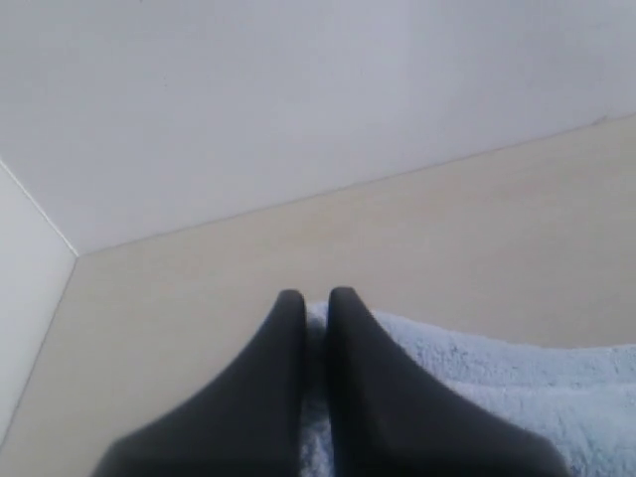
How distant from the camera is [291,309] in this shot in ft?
0.334

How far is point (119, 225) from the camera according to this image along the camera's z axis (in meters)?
0.766

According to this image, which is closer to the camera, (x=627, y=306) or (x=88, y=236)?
(x=627, y=306)

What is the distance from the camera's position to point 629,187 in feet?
1.973

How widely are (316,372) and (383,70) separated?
0.571 meters

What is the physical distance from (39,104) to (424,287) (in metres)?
0.528

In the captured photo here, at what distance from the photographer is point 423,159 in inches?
28.75

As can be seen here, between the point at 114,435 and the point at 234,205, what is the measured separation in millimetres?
348

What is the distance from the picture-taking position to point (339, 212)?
2.339ft

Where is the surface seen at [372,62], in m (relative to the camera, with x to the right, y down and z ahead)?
(0.071, -0.197, 0.624)

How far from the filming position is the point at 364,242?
65.3 cm

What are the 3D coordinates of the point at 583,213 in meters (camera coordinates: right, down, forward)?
(0.320, -0.004, 0.591)

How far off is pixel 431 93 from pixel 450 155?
4.37 inches

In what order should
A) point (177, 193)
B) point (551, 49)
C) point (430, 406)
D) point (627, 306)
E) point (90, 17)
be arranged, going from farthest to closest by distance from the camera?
point (177, 193)
point (551, 49)
point (90, 17)
point (627, 306)
point (430, 406)

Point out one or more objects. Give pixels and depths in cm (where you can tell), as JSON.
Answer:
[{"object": "table", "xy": [447, 229], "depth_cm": 63.1}, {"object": "towel", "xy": [517, 382]}]

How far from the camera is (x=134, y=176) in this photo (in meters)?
0.706

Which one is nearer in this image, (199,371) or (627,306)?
(627,306)

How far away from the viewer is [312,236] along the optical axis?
2.268ft
